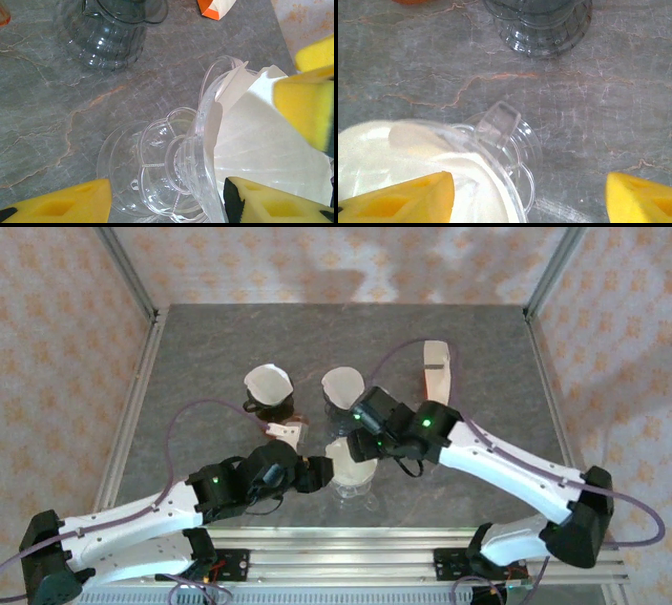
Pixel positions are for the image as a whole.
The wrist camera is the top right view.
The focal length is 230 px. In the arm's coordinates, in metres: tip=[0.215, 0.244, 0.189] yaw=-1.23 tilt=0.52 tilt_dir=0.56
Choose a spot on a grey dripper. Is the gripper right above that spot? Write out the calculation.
Grey dripper: pixel (537, 22)
Going straight down, the gripper lands at: (548, 135)
Gap right in the image ≈ -0.003 m
Gap up in the image ≈ 0.094 m
Image right, in the arm's axes = (cos(yaw), sin(yaw)) = (cos(-1.23), sin(-1.23)) = (0.334, -0.942)
Image up, in the arm's axes = (-sin(yaw), cos(yaw)) = (0.942, 0.334)
Move = gap right × image right + gap up × image up = -0.003 × (0.334, -0.942) + 0.094 × (0.942, 0.334) = (0.088, 0.034) m
Goal = tip + move = (0.215, 0.244) + (0.088, 0.034) = (0.303, 0.278) m
Distance to move = √(0.088² + 0.034²) = 0.094 m
Lined up (within 0.02 m)? 0.094 ≥ 0.02, so no
